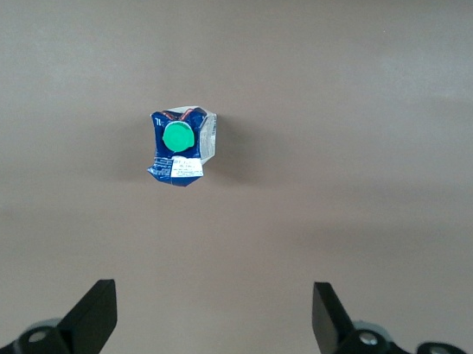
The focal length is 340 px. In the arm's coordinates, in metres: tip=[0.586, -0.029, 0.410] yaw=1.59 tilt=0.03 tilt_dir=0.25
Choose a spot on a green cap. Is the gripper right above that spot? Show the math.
Green cap: pixel (179, 137)
Spot straight below the gripper: (229, 169)
Error right in the picture ≈ -0.052 m
Error up in the picture ≈ 0.065 m
Picture right, in the arm's axes = (cos(yaw), sin(yaw)) = (cos(1.59), sin(1.59)) = (-0.019, 1.000)
Picture up, in the arm's axes = (-sin(yaw), cos(yaw)) = (-1.000, -0.019)
Move = error right × picture right + error up × picture up = -0.052 × (-0.019, 1.000) + 0.065 × (-1.000, -0.019) = (-0.064, -0.053) m
Target = tip + move = (0.586, -0.029) + (-0.064, -0.053) = (0.522, -0.082) m
Length of the move = √((-0.064)² + (-0.053)²) = 0.083 m
Lined up (within 0.02 m)? 0.083 ≥ 0.02, so no
